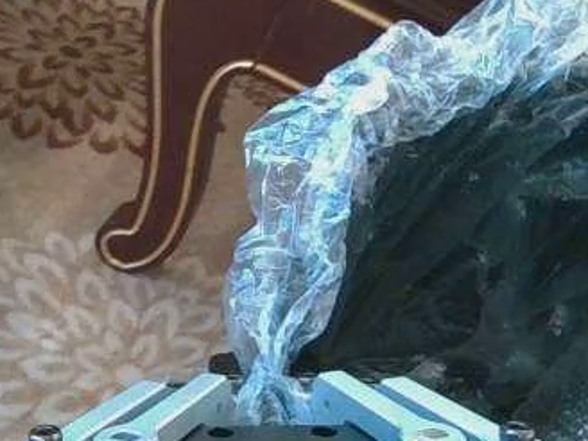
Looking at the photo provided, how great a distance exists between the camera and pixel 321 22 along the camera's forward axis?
63.8cm

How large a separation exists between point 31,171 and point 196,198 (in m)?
0.265

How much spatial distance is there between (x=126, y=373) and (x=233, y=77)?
321mm

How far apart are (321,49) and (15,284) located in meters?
0.409

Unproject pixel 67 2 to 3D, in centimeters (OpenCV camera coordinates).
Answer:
(-43.2, -41.6, 130.0)

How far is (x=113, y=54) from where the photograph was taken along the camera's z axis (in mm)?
1227

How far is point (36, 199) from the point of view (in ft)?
2.823

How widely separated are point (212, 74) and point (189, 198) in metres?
0.149

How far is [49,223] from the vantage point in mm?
840

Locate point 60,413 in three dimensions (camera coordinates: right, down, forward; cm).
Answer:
(-22.0, 18.2, 65.0)

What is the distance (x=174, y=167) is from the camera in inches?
29.51

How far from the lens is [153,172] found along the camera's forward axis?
75.7 centimetres

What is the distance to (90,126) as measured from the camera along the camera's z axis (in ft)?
3.377

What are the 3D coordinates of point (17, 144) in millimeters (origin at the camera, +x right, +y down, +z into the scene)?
(-376, -103, 925)

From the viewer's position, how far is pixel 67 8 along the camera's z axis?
1.287 m

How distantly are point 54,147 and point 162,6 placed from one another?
1.225ft

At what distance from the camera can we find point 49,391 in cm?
66.6

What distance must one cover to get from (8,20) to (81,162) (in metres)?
0.387
